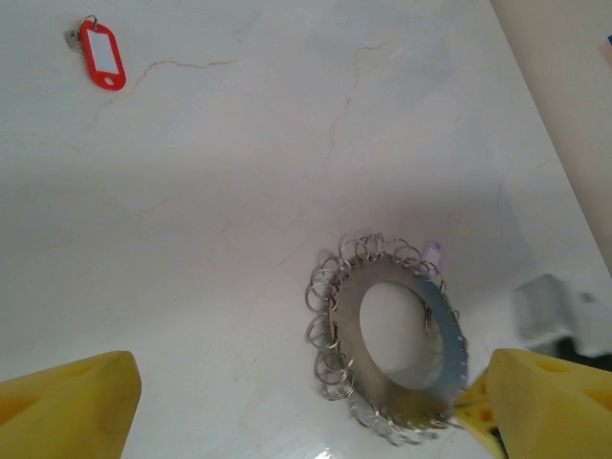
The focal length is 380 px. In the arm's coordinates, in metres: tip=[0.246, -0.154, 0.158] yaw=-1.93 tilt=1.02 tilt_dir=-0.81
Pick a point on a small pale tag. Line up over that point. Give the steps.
Small pale tag: pixel (432, 256)
Where the gripper would land: (160, 385)
Gap right in the picture ≈ 0.245 m
Gap up in the picture ≈ 0.121 m
Picture right, in the arm's axes = (cos(yaw), sin(yaw)) = (cos(-1.93), sin(-1.93)) = (-0.352, -0.936)
Picture up, in the arm's axes = (-sin(yaw), cos(yaw)) = (0.936, -0.352)
Move = gap right · picture right + gap up · picture up = 0.245 · (-0.352, -0.936) + 0.121 · (0.936, -0.352) = (0.027, -0.272) m
New position = tip + move = (0.246, -0.154) + (0.027, -0.272) = (0.273, -0.426) m
Length of the move = √(0.027² + (-0.272)²) = 0.273 m
Lined up before moving (within 0.02 m)? 0.273 ≥ 0.02, so no
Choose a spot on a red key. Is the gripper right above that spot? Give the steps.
Red key: pixel (101, 55)
Where the gripper would land: (160, 385)
Gap right in the picture ≈ -0.069 m
Gap up in the picture ≈ 0.195 m
Picture right, in the arm's axes = (cos(yaw), sin(yaw)) = (cos(-1.93), sin(-1.93)) = (-0.352, -0.936)
Picture up, in the arm's axes = (-sin(yaw), cos(yaw)) = (0.936, -0.352)
Move = gap right · picture right + gap up · picture up = -0.069 · (-0.352, -0.936) + 0.195 · (0.936, -0.352) = (0.207, -0.004) m
New position = tip + move = (0.246, -0.154) + (0.207, -0.004) = (0.453, -0.158) m
Length of the move = √(0.207² + (-0.004)²) = 0.207 m
Lined up (within 0.02 m)? 0.207 ≥ 0.02, so no
